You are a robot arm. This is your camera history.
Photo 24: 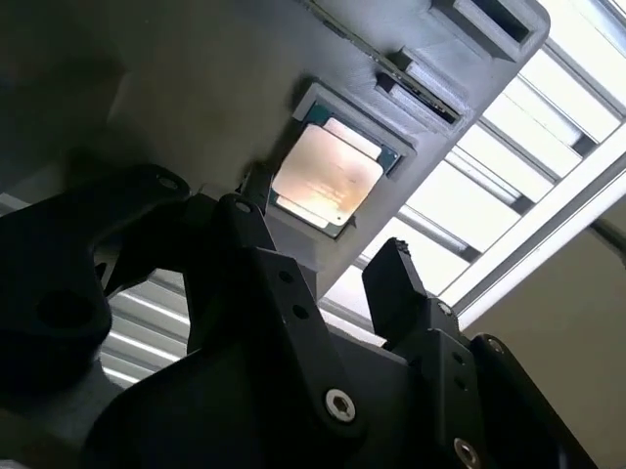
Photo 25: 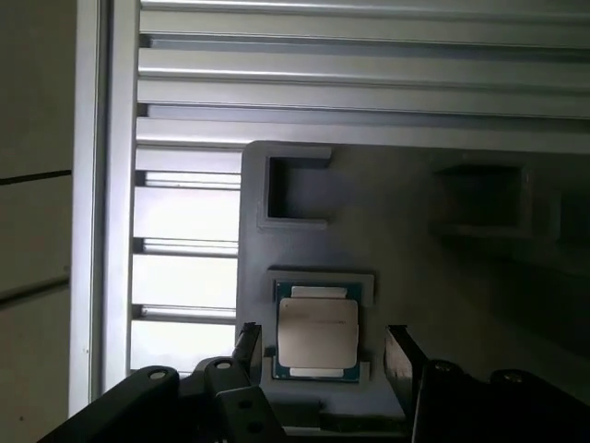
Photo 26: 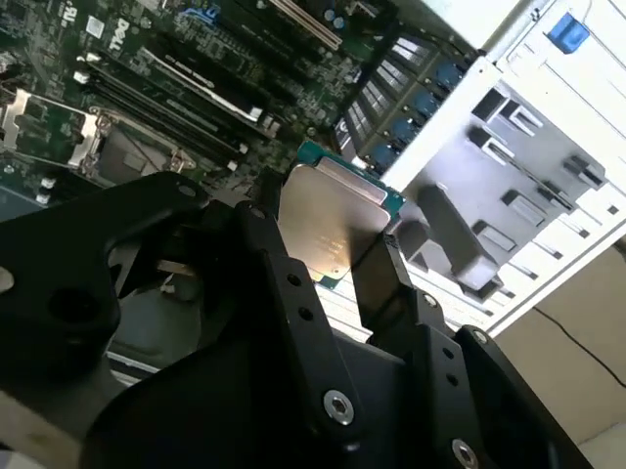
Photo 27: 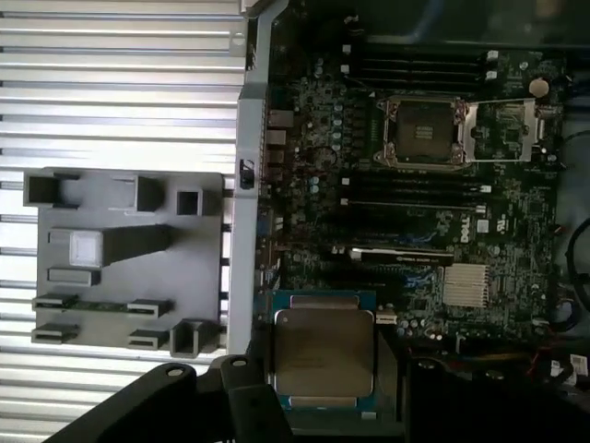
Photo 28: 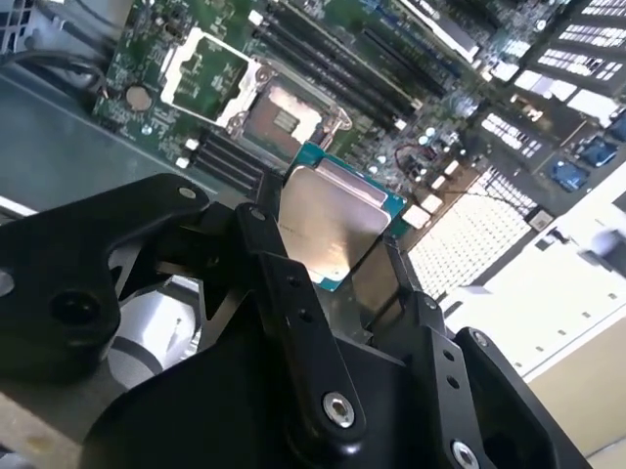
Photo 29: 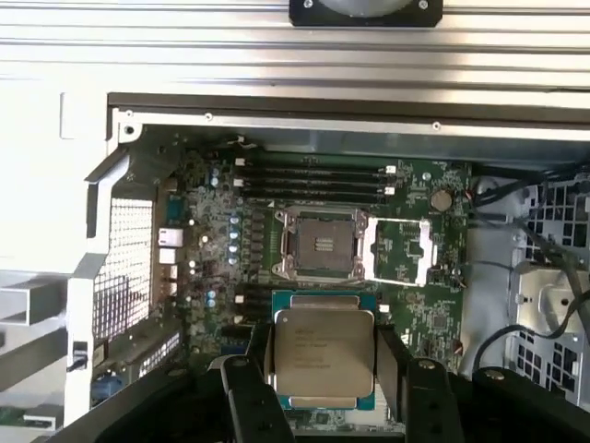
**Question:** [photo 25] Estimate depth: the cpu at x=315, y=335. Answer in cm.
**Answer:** 19.3 centimetres

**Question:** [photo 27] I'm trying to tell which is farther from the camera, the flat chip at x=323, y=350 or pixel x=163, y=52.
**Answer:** pixel x=163, y=52

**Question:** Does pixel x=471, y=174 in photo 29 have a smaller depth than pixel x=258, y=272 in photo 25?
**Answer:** no

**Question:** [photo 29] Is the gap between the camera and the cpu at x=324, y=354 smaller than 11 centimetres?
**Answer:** no

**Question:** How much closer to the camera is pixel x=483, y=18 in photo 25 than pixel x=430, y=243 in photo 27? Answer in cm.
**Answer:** 18.3 centimetres

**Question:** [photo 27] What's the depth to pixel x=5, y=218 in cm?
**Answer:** 43.4 centimetres

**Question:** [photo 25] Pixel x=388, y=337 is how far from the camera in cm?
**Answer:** 14.3 centimetres

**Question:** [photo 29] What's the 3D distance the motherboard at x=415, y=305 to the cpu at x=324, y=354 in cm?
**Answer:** 24.3 centimetres

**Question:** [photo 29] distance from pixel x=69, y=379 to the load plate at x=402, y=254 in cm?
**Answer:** 29.8 centimetres

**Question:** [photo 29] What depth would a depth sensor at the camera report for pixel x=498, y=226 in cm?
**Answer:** 38.1 centimetres

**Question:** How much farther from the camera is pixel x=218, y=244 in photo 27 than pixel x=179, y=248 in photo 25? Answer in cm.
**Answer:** 20.1 centimetres

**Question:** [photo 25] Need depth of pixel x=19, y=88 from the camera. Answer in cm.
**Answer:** 103.8 centimetres

